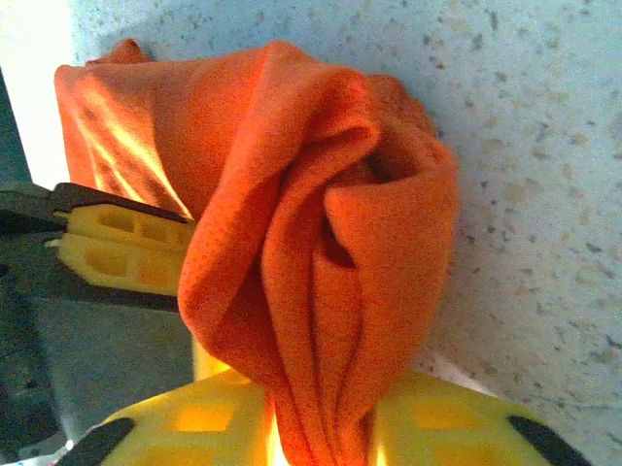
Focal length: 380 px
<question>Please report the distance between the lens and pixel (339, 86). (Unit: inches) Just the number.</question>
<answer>2.7</answer>
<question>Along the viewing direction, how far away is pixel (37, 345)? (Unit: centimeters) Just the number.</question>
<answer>8.4</answer>
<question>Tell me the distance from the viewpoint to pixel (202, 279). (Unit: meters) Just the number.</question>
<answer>0.070</answer>
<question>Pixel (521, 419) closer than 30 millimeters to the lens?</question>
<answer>No.</answer>
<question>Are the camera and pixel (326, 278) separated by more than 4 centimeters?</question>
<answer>Yes.</answer>
